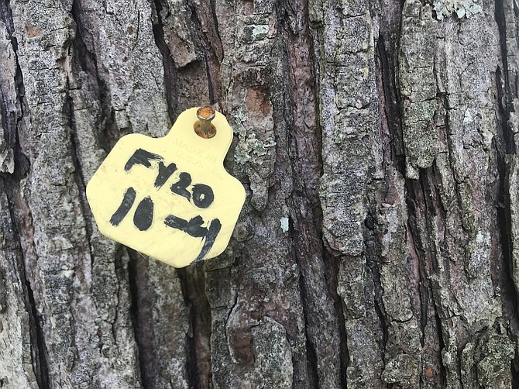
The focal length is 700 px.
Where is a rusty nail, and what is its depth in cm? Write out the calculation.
Pixel: (205, 122)
Edge pixels: (205, 138), (206, 105)
Size in the image = sqrt((206 - 205)^2 + (138 - 105)^2) = 33 px
Real size ≈ 1.3 cm
Distance = focal length * real size / size in the image = 700 * 1.3 / 33 = 27.6 cm
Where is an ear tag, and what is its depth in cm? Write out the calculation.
Pixel: (170, 191)
Edge pixels: (108, 237), (231, 139)
Size in the image = sqrt((231 - 108)^2 + (237 - 139)^2) = 157 px
Real size ≈ 6.2 cm
Distance = focal length * real size / size in the image = 700 * 6.2 / 157 = 27.6 cm
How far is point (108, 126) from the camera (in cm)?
30.2
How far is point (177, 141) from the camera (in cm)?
28.2
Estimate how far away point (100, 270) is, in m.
0.300
